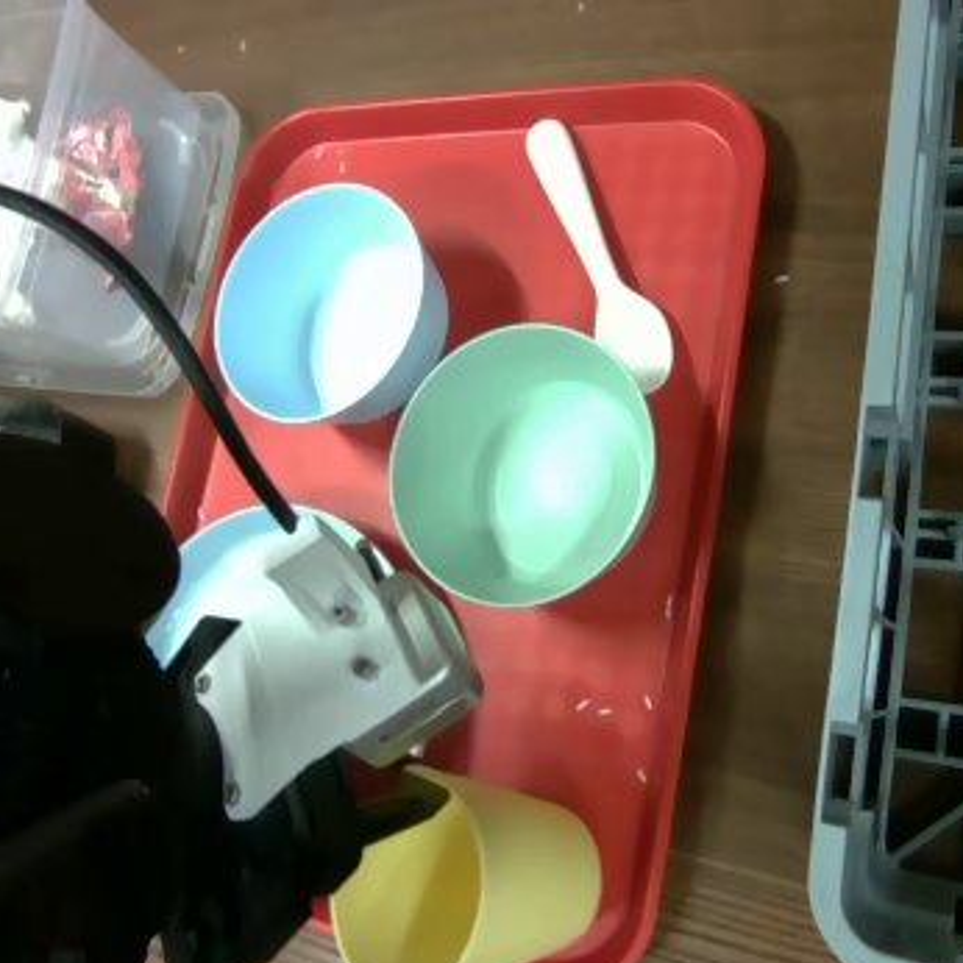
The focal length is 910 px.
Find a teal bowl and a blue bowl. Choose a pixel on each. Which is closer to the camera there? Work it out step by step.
Teal bowl: pixel (521, 457), depth ≈ 42.3 cm
Blue bowl: pixel (327, 307), depth ≈ 47.6 cm
Depths: 42.3 < 47.6
Closer to the camera: teal bowl
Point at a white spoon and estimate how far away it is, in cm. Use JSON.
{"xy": [633, 327], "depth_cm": 41.0}
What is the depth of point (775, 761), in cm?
36.1
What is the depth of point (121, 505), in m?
0.213
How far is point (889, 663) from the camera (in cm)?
33.0
